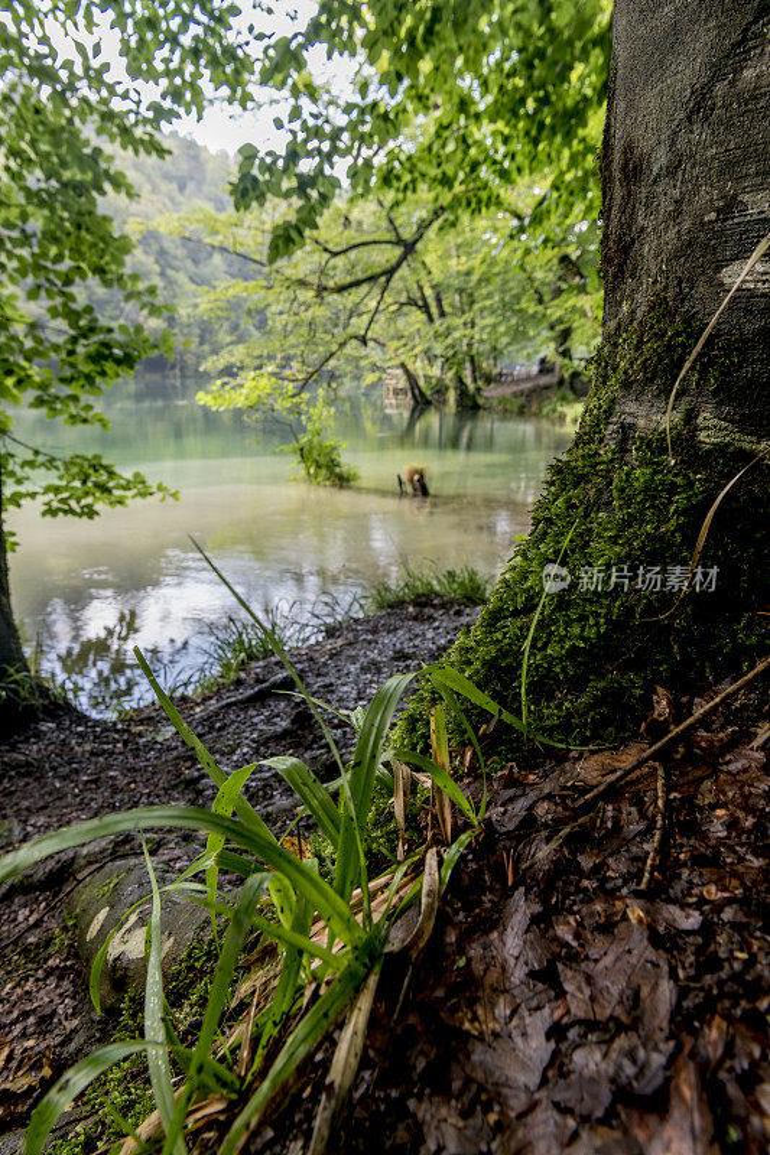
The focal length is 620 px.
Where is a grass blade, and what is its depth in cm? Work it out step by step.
Pixel: (200, 748)
Endpoints: (135, 646), (273, 840)
Apparent size = √((273 - 135)² + (840 - 646)²) = 238 px
True size ≈ 18.3 cm
Distance = focal length · true size / apparent size = 620 · 18.3 / 238 = 47.7 cm
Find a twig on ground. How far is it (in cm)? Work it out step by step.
Pixel: (673, 735)
Endpoints: (578, 804), (769, 661)
Apparent size = √((769 - 578)² + (804 - 661)²) = 239 px
True size ≈ 18.9 cm
Distance = focal length · true size / apparent size = 620 · 18.9 / 239 = 49.0 cm
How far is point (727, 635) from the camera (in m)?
0.545
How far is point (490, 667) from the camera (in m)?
0.621
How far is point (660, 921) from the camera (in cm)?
41.7
